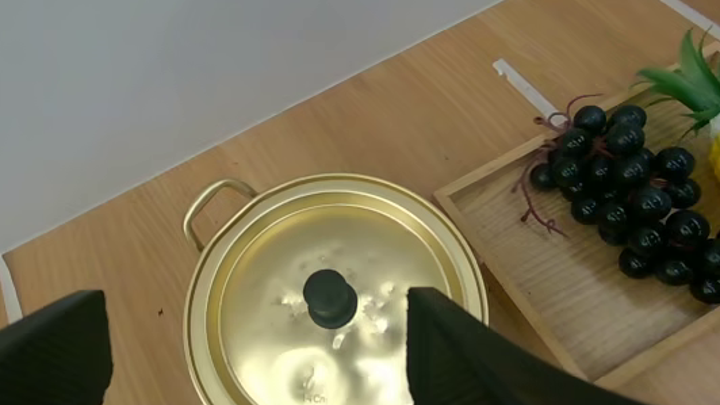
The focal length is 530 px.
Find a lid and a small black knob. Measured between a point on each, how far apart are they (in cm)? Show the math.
Lid: at (298, 304), depth ~ 29.7 cm
Small black knob: at (332, 300), depth ~ 27.1 cm
Difference across the image ~ 2.0 cm
Depth difference = 29.7 - 27.1 = 2.6 cm
Straight-line distance = sqrt(difference across the image**2 + depth difference**2) = sqrt(2.0**2 + 2.6**2) = 3.3 cm
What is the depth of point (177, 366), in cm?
36.7
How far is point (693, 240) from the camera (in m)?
0.30
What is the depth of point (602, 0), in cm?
47.9
